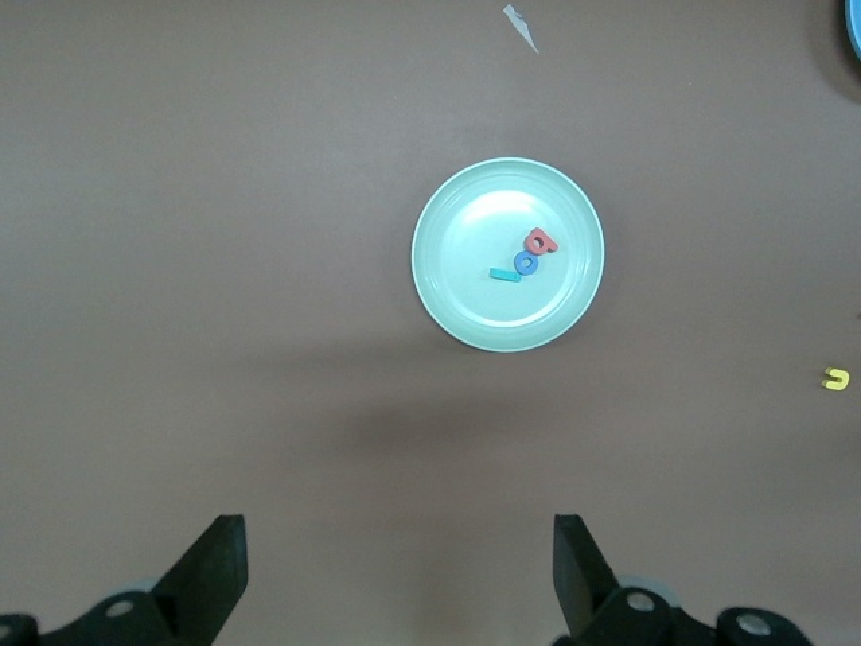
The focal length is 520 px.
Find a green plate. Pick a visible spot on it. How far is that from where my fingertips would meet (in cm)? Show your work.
Where the fingertips would meet: pixel (401, 526), depth ≈ 16.4 cm
Green plate: pixel (476, 221), depth ≈ 54.5 cm
Ahead = object depth - fingertip depth = 54.5 - 16.4 = 38.1 cm
Right of the fingertips ≈ 5.4 cm
Down from the fingertips ≈ -17.4 cm
Total distance = sqrt(ahead^2 + right^2 + down^2) = sqrt(38.1^2 + 5.4^2 + (-17.4)^2) = 42.2 cm
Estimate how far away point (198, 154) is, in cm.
53.1
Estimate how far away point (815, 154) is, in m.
0.55
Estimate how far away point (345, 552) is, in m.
0.61
